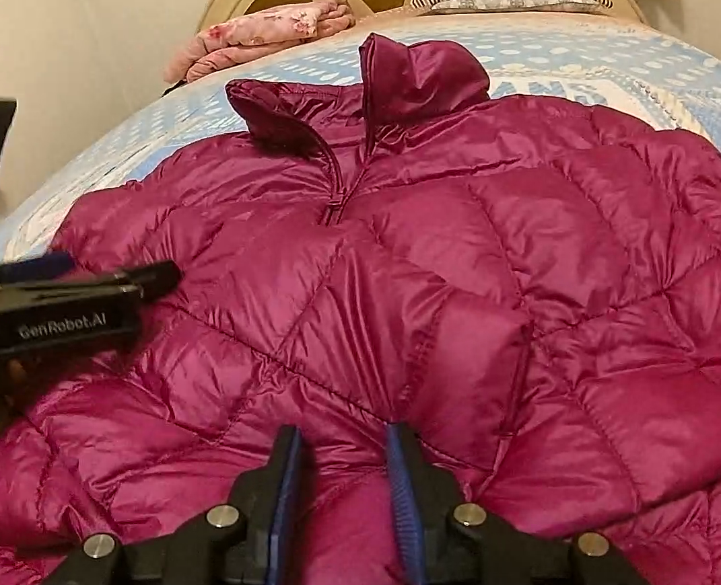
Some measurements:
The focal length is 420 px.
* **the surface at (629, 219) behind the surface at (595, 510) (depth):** 6 centimeters
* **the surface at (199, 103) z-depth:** 69 centimeters
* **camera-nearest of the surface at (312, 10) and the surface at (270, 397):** the surface at (270, 397)
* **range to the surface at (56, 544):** 10 centimeters
